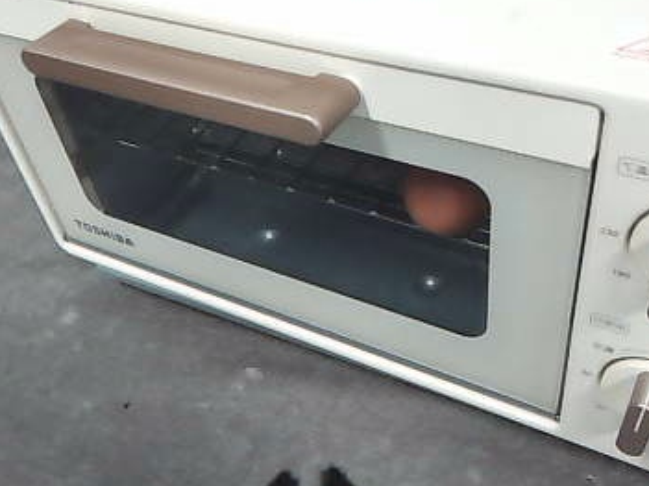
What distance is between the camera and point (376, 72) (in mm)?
280

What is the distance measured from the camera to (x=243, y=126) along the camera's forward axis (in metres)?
0.290

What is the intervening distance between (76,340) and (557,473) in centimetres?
27.0

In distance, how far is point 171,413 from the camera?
427mm

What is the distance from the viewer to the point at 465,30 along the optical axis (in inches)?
10.75

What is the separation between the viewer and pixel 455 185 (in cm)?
32.2

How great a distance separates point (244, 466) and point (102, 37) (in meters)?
0.206

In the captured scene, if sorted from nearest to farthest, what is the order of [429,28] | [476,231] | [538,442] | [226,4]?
[429,28], [226,4], [476,231], [538,442]

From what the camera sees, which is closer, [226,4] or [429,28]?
[429,28]

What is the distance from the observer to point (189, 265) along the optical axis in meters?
0.442

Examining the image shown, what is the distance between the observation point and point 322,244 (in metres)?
0.466

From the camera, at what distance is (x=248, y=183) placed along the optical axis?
51.3 cm

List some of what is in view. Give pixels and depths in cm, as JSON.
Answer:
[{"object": "oven", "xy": [476, 300], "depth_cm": 34.7}]

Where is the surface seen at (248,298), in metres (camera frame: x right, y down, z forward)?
(-0.040, 0.029, 0.432)

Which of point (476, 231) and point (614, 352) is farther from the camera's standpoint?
point (476, 231)

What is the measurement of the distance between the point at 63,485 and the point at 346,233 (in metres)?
0.197

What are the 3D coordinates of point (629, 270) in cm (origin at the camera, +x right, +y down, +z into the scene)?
(10.1, 0.9, 27.9)

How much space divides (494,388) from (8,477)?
0.243 metres
